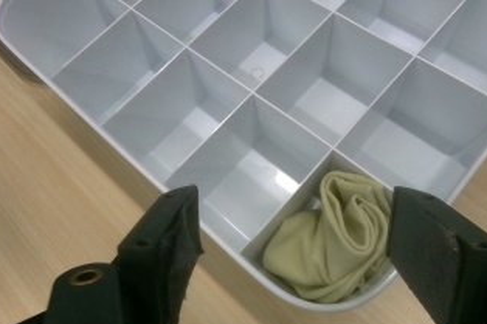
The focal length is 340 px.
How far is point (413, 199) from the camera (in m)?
0.09
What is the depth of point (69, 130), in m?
0.29
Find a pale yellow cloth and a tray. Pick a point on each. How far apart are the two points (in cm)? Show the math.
Pale yellow cloth: pixel (324, 253), depth ≈ 18.6 cm
Tray: pixel (248, 95), depth ≈ 20.7 cm
Offset across the image ≈ 10.2 cm
Depth offset = 20.7 - 18.6 = 2.1 cm
Total distance = √(offset across the image² + depth offset²) = √(10.2² + 2.1²) = 10.4 cm
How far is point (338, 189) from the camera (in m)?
0.19
